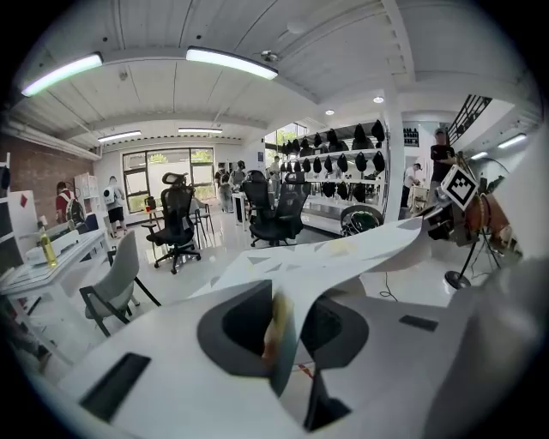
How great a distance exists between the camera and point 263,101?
2.310 m

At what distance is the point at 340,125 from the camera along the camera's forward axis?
159.2 cm

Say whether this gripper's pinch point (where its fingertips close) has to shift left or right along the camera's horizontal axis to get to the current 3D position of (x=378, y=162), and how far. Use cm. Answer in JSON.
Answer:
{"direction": "right", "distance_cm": 126.8}

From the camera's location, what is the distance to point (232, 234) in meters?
2.493

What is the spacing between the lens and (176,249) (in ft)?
4.881

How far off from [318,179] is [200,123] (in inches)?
140.62

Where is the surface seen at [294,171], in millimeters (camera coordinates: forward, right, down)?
(2423, 342, -910)

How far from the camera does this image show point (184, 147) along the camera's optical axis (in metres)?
3.542

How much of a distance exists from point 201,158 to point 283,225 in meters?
4.249

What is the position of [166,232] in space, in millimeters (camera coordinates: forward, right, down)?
(1255, -1306, 181)

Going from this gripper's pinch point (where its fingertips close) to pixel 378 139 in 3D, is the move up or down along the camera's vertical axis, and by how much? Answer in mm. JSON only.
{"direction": "up", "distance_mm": 1040}

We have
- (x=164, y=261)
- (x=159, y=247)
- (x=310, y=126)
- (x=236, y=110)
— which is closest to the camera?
(x=164, y=261)

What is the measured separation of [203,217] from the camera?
2.241 meters

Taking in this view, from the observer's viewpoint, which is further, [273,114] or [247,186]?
[273,114]

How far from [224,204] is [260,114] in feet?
9.661

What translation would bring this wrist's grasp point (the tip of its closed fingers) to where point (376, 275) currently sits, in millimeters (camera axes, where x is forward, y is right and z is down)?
(1061, 1103, 601)

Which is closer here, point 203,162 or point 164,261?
point 164,261

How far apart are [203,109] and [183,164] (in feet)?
7.229

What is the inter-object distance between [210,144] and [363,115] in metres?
7.074

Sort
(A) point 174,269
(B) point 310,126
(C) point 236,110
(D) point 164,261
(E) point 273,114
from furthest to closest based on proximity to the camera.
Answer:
(B) point 310,126 → (E) point 273,114 → (C) point 236,110 → (D) point 164,261 → (A) point 174,269

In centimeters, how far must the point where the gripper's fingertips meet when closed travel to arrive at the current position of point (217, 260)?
180.8

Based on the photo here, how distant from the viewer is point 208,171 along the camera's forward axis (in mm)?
4155

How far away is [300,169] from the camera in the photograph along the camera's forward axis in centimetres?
237.1

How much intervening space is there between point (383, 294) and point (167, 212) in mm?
2354

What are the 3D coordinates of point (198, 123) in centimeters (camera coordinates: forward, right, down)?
(277.4, -217.0, -262.3)

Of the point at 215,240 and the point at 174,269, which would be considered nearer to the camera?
the point at 174,269

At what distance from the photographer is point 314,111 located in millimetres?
2412
